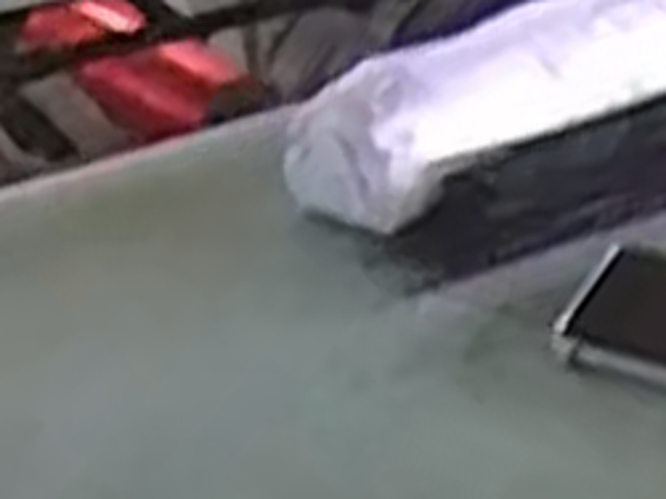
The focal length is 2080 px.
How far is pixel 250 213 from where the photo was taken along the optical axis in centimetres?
96.6

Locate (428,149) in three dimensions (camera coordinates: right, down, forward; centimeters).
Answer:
(4.4, -4.6, 95.7)

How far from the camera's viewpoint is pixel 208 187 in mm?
994

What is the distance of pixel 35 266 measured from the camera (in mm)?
956

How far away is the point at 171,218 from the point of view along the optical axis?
98.1 cm

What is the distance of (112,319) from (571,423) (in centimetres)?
20.4

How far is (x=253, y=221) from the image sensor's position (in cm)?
96.1

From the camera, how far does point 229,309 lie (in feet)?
3.000

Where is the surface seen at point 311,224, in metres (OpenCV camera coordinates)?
(-0.010, -0.012, 0.955)

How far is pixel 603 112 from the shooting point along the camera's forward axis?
1006 mm

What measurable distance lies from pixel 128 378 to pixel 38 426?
2.03 inches

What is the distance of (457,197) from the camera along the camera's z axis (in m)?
0.955

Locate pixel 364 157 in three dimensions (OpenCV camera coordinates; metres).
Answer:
(0.014, -0.042, 0.949)

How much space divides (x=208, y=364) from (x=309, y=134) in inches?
6.14

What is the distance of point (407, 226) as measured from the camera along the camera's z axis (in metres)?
0.954
